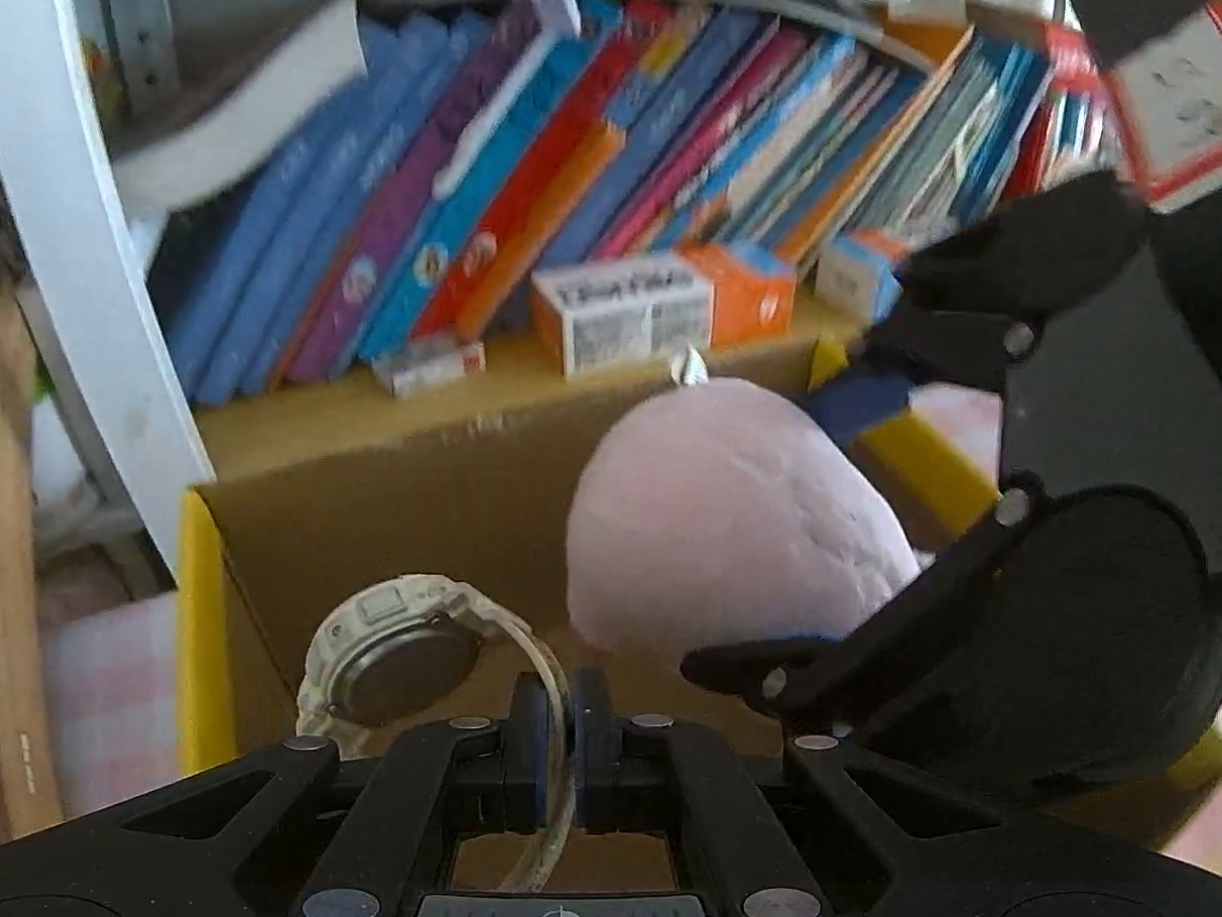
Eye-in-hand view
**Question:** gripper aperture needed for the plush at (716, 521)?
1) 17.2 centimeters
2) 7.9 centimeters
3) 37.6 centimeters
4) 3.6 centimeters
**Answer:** 2) 7.9 centimeters

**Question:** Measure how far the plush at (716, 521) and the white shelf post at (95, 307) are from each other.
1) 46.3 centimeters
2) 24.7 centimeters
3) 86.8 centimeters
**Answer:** 2) 24.7 centimeters

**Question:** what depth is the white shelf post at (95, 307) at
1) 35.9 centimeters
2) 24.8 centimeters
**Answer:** 2) 24.8 centimeters

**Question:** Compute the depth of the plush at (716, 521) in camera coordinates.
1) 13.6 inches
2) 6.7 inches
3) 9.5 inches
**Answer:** 2) 6.7 inches

